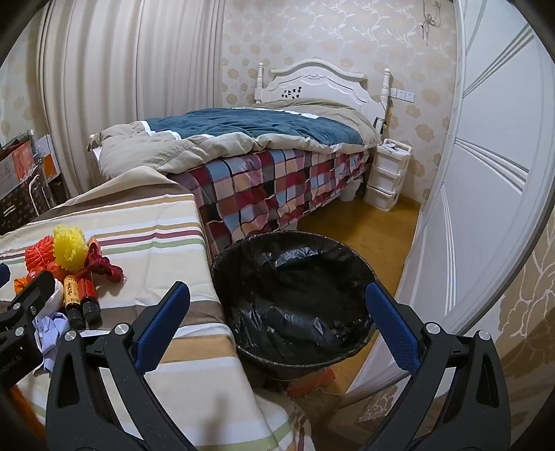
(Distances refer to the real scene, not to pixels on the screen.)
> Kindly provide the distance between point (218, 265) and point (121, 273). Tell me briefly.
Roughly 6.4 inches in a straight line.
> What's the distance to point (252, 95) from the camera position? Tell me briefly.
Somewhere near 92.3 inches.
> Taking depth into account, what's the distance between point (113, 173) and point (166, 240)? Answer in a sentence.
It's about 15.1 inches.
> how far point (374, 119) from point (252, 95)
Answer in a sentence.
My estimate is 60.6 inches.
> From where this photo was taken, how far away is point (121, 273)? Answer in a sentence.
I'd estimate 7.6 inches.
